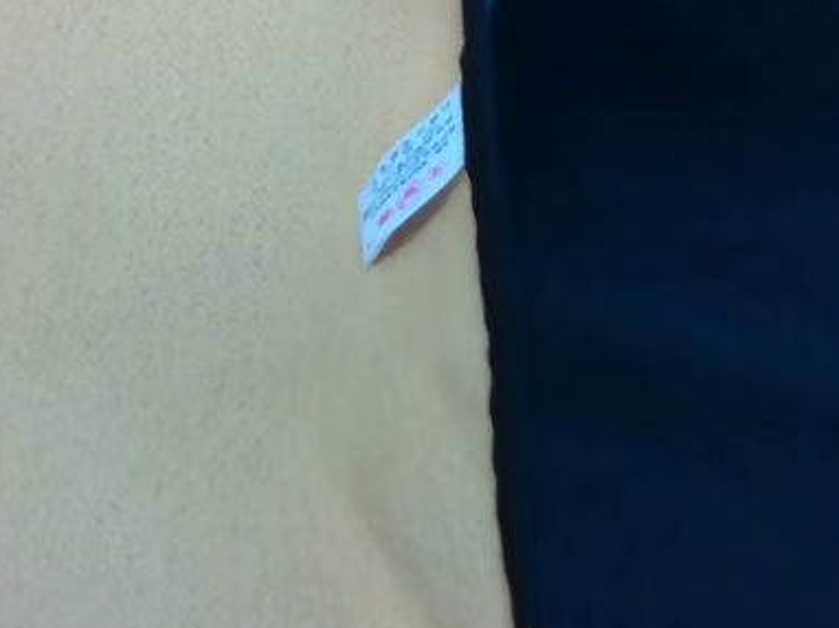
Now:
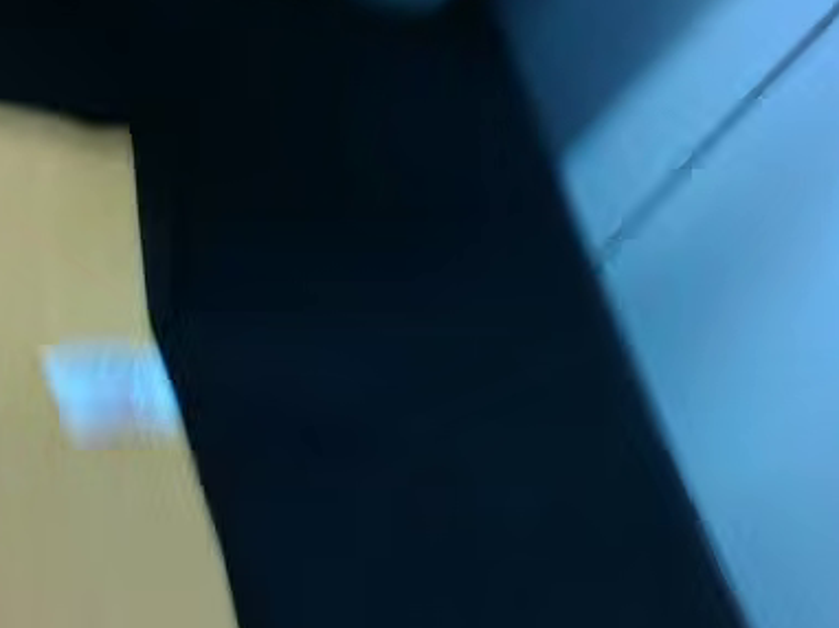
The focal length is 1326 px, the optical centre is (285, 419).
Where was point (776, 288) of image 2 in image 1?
out of view
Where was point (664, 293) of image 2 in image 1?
out of view
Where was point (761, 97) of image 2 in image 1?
out of view
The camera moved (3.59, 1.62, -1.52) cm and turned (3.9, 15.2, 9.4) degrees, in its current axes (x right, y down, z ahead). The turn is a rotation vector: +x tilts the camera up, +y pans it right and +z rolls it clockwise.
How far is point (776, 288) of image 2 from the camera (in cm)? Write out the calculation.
Match in image 1: out of view, so can't triangulate
Depth ≈ 43.9 cm
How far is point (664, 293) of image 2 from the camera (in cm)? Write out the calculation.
Match in image 1: out of view, so can't triangulate
Depth ≈ 47.7 cm
